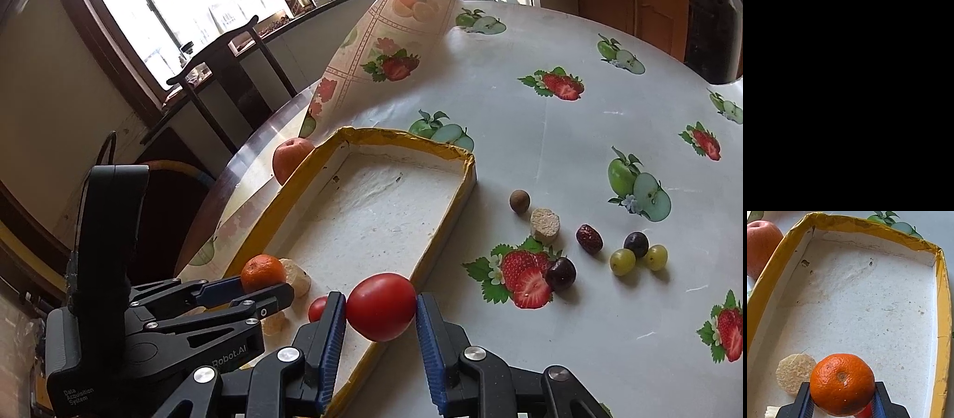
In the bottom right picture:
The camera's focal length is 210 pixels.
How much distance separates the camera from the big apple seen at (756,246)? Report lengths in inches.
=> 8.1 in
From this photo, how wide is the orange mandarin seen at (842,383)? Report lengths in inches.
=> 1.3 in
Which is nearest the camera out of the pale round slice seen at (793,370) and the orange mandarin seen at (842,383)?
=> The orange mandarin
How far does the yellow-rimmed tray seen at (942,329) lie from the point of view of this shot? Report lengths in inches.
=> 7.8 in
